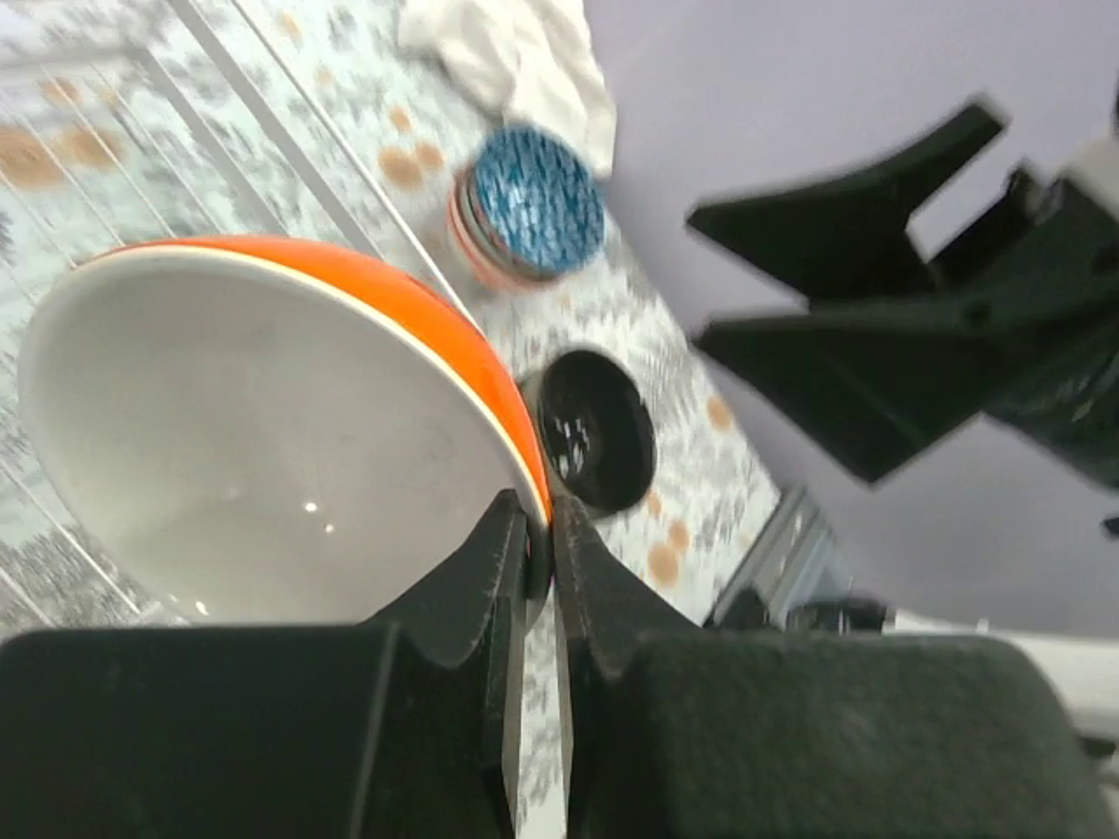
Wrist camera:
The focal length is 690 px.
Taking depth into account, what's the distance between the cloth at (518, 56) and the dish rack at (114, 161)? About 14.5 inches
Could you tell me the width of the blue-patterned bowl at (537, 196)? About 4.5 inches
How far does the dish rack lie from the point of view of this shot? About 16.1 inches
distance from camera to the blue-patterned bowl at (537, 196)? About 21.2 inches
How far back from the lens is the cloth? About 24.7 inches
